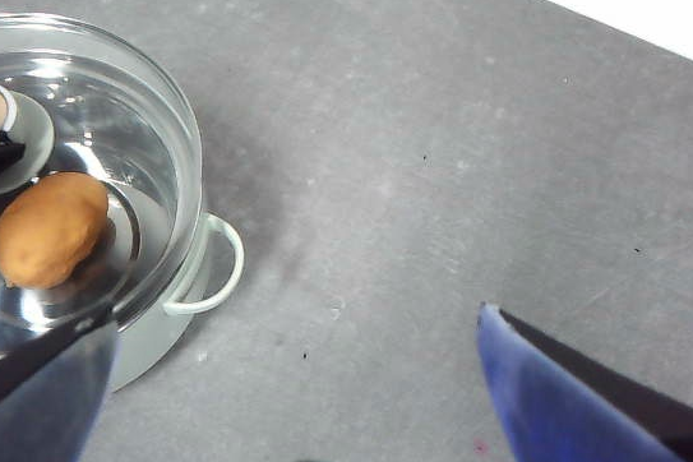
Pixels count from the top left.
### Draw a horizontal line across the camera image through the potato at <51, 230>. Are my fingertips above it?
no

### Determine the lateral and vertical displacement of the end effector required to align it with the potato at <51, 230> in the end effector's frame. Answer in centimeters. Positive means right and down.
-17.2, 8.8

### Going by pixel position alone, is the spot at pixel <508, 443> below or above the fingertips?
below

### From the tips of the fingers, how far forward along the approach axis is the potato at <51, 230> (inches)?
10.0

